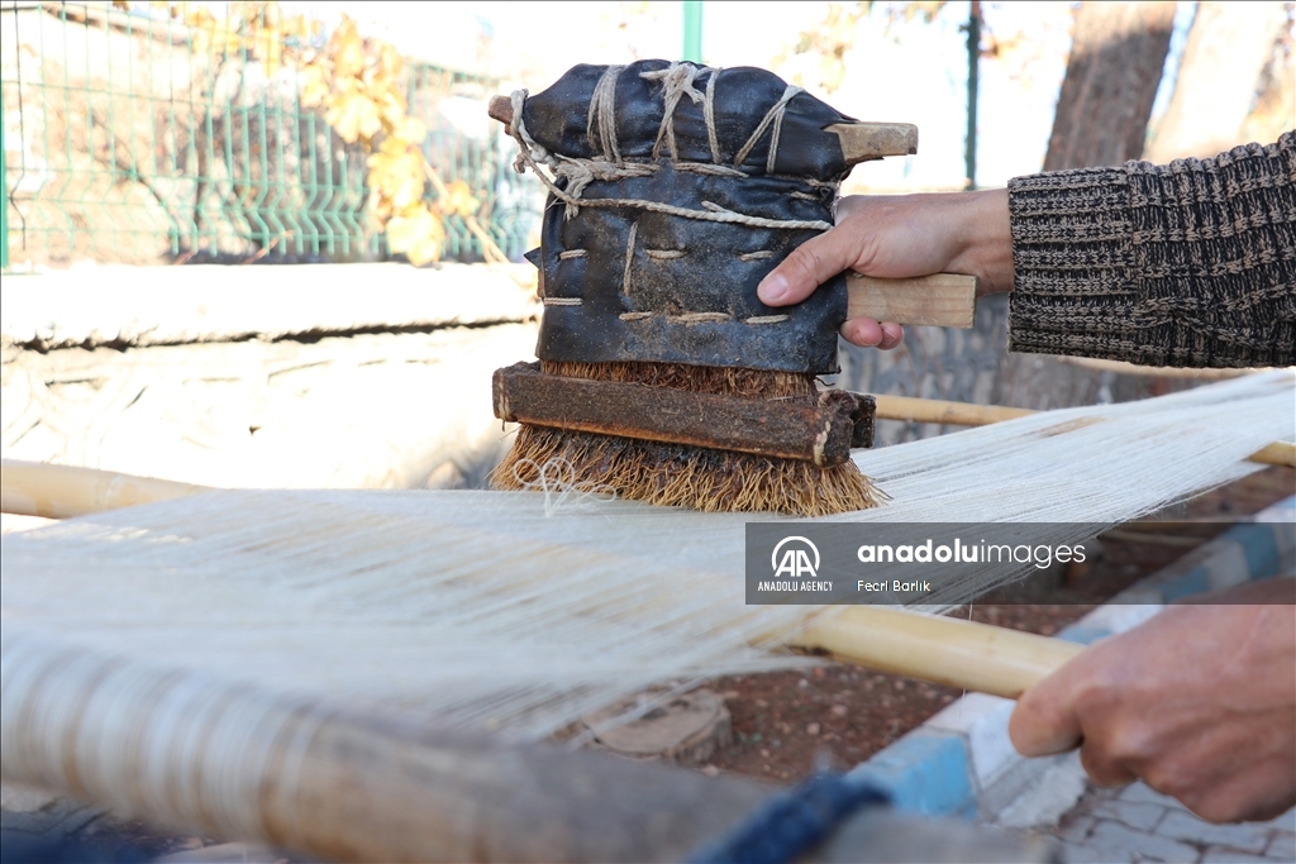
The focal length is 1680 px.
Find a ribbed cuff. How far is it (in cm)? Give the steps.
Pixel: (1071, 263)
Opposite edges: (1071, 171), (1072, 354)
Apparent size = sqrt((1072 - 1071)**2 + (354 - 171)**2) = 183 px
Real size ~ 10.3 cm
Depth = focal length * real size / apparent size = 1680 * 10.3 / 183 = 94.6 cm
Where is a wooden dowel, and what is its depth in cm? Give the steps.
Pixel: (938, 648)
Opposite edges: (804, 630), (1081, 650)
Apparent size = sqrt((1081 - 804)**2 + (650 - 630)**2) = 278 px
Real size ~ 11.7 cm
Depth = focal length * real size / apparent size = 1680 * 11.7 / 278 = 70.7 cm
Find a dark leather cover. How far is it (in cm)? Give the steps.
Pixel: (691, 237)
Opposite edges: (629, 66), (743, 367)
Apparent size = sqrt((743 - 629)**2 + (367 - 66)**2) = 322 px
Real size ~ 17.2 cm
Depth = focal length * real size / apparent size = 1680 * 17.2 / 322 = 89.7 cm
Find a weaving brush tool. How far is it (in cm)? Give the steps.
Pixel: (689, 290)
Opposite edges: (665, 61), (723, 507)
Apparent size = sqrt((723 - 665)**2 + (507 - 61)**2) = 450 px
Real size ~ 24.2 cm
Depth = focal length * real size / apparent size = 1680 * 24.2 / 450 = 90.3 cm
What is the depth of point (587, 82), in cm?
90.8
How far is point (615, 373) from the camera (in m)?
0.937
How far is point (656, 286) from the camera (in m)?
0.908
